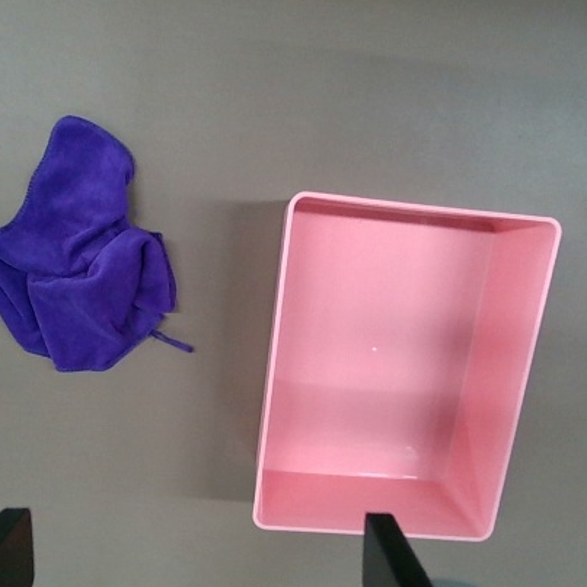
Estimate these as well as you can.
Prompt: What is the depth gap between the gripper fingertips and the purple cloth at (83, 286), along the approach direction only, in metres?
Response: 0.384

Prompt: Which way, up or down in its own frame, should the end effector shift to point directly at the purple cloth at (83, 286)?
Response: up

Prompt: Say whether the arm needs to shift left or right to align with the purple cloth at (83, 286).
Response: left

